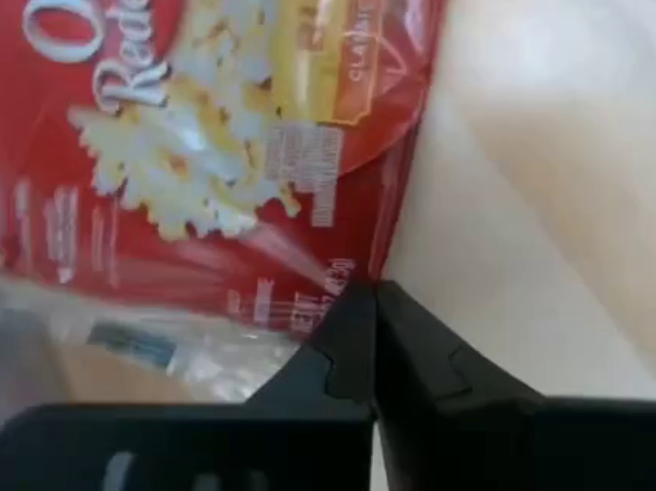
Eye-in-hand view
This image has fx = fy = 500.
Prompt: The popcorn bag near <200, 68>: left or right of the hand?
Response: left

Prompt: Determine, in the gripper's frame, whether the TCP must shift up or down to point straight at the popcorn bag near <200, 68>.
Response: up

